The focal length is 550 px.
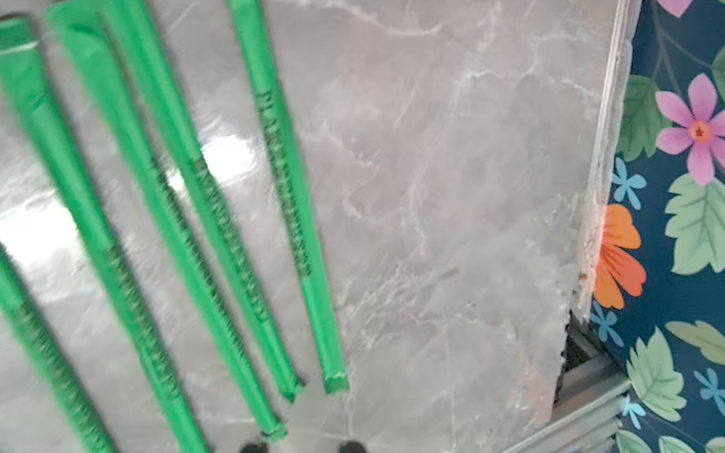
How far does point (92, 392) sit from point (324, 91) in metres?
0.157

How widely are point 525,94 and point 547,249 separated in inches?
4.11

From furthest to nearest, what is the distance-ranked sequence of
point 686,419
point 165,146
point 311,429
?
1. point 686,419
2. point 311,429
3. point 165,146

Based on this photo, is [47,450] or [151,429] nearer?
[47,450]

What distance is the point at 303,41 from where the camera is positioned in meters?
0.190

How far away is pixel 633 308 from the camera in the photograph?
44.3cm

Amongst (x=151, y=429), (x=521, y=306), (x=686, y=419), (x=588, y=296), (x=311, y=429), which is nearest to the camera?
(x=151, y=429)

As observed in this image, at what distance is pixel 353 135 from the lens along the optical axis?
0.734 ft

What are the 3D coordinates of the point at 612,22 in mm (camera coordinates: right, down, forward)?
(110, -86, 256)

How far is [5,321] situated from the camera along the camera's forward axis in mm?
195

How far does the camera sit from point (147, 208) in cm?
19.7

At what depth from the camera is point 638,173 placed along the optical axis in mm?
386

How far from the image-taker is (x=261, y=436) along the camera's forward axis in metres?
0.306

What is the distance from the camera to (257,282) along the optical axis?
24.4 cm

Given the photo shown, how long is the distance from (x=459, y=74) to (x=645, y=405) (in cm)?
35.0

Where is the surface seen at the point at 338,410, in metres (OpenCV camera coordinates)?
(-0.016, 0.096, 0.328)

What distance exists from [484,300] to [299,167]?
0.521ft

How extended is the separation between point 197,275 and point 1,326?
75 mm

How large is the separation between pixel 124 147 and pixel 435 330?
8.17 inches

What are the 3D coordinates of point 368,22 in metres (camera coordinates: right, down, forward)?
(0.002, -0.071, 0.198)

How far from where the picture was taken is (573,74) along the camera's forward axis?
264mm

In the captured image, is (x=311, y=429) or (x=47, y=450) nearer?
(x=47, y=450)

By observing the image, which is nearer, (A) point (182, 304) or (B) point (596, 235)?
(A) point (182, 304)
